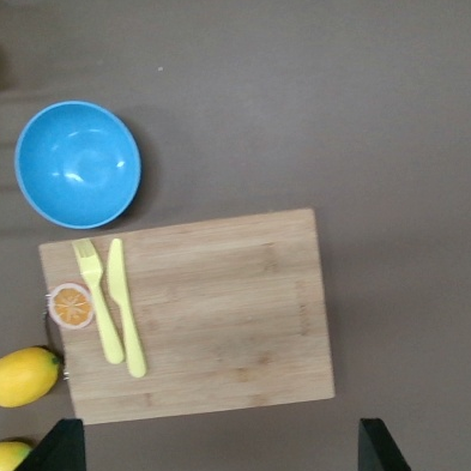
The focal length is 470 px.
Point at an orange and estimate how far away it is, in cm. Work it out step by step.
Position in the image: (71, 308)
Endpoints: (70, 283), (70, 328)
Size in the image = 328 - 283 = 45 px
Actual size ≈ 5.7 cm
Depth = focal length · actual size / size in the image = 470 · 5.7 / 45 = 59.5 cm
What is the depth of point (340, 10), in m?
0.516
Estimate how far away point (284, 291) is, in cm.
55.9
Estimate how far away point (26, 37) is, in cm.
53.0
